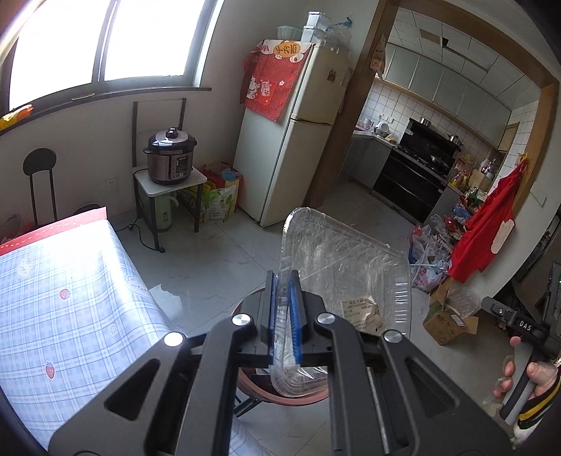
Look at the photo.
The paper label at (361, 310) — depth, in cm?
16.4
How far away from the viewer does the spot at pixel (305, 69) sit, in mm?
1007
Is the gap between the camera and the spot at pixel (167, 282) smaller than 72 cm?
Nope.
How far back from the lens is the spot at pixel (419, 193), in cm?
246.9
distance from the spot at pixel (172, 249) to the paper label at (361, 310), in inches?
53.5
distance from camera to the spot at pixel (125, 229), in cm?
124.7
